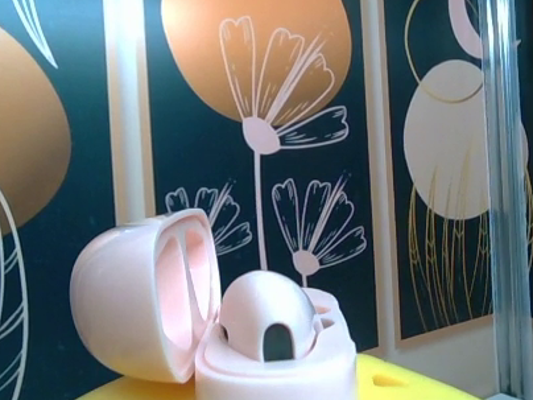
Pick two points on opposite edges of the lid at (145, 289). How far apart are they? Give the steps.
True size ~ 2.1 cm
Opposite edges: (133, 225), (162, 380)
Size in the image = sqrt((162 - 133)**2 + (380 - 225)**2) = 158 px
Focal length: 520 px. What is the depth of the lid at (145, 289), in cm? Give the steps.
Depth = focal length * true size / size in the image = 520 * 2.1 / 158 = 6.9 cm
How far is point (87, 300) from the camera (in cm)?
6.9
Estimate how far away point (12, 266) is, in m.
0.50
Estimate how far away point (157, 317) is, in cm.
6.4
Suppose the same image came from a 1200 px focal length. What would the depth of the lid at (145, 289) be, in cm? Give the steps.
Depth = focal length * true size / size in the image = 1200 * 2.1 / 158 = 15.9 cm
